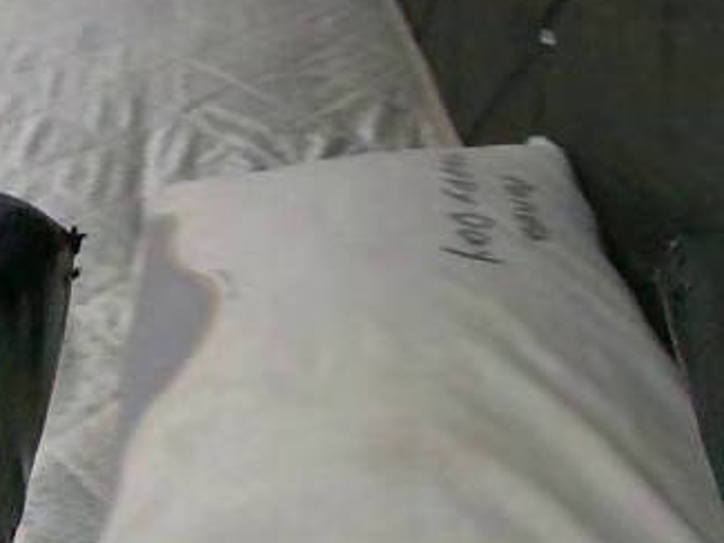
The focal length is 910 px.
Can you tell how far the spot at x=259, y=532 is from the camera in inches? Leave out the unit.
14.8
What's the depth of the spot at x=45, y=326 in this frame in inches? Leave out the unit.
3.6
Please report the distance between the lens and the spot at x=631, y=459. Answer in inches. Leave out the unit.
15.8
distance camera the spot at x=317, y=263
Answer in inches. Leave out the unit.
20.0
Can you tell how much farther the camera is from the spot at x=56, y=154 than from the spot at x=105, y=314 in inches? Leave out the unit.
6.9
please estimate depth for the spot at x=566, y=450
Answer in inches. Leave out the unit.
15.7
